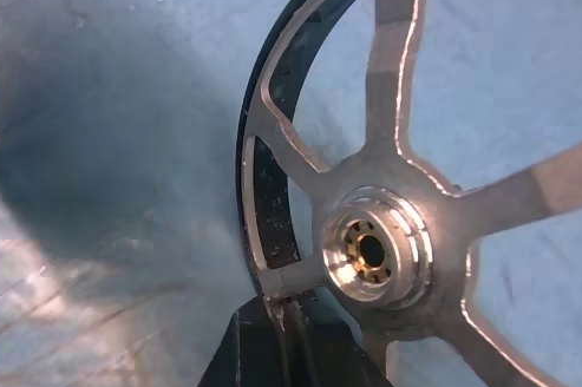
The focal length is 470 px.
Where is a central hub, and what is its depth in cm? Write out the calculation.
Position in the image: (374, 237)
Opposite edges: (375, 188), (375, 306)
Apparent span = 306 - 188 = 118 px
True span ~ 1.9 cm
Depth = focal length * true span / apparent span = 470 * 1.9 / 118 = 7.6 cm
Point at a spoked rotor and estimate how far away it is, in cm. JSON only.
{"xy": [398, 229], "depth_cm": 6.9}
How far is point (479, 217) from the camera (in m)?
0.063
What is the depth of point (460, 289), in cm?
6.7
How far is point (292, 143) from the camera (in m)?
0.089
